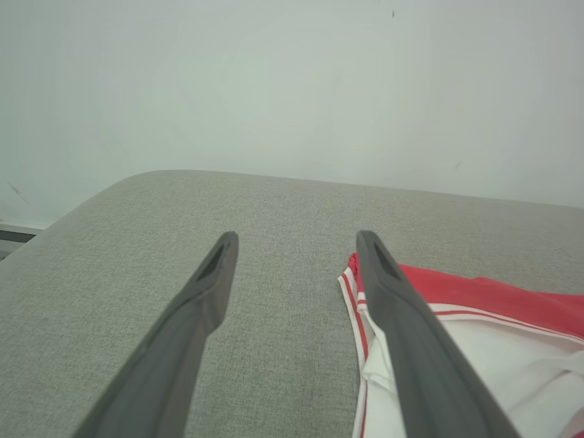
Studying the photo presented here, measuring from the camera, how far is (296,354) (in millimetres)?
206

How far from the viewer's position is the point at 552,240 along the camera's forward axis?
0.342m

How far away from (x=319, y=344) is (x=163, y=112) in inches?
23.52

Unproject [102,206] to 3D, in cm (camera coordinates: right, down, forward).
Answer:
(-24.9, -1.6, 38.7)

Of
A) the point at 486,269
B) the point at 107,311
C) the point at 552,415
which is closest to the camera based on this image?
the point at 552,415

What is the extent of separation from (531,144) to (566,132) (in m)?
0.065

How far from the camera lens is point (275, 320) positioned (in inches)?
8.96

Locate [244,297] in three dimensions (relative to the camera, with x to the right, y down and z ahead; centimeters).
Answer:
(-4.0, 6.6, 24.6)

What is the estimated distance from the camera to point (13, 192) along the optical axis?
76.7cm

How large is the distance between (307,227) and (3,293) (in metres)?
0.293

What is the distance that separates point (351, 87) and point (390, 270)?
0.552 meters

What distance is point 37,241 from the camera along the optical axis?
1.042 feet

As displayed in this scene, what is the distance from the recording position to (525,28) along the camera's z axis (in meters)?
0.489

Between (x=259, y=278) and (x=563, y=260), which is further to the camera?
(x=563, y=260)

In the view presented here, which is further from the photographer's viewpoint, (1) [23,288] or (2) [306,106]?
(2) [306,106]

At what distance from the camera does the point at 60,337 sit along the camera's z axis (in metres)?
0.212

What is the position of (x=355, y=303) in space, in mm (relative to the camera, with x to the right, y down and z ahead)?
(53, 70, 240)

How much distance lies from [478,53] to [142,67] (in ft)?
2.061

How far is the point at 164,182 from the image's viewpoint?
1.500ft

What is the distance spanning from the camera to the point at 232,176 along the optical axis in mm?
478

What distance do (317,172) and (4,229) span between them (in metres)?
0.840

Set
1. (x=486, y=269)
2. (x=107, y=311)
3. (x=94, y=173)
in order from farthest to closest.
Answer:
(x=94, y=173) > (x=486, y=269) > (x=107, y=311)
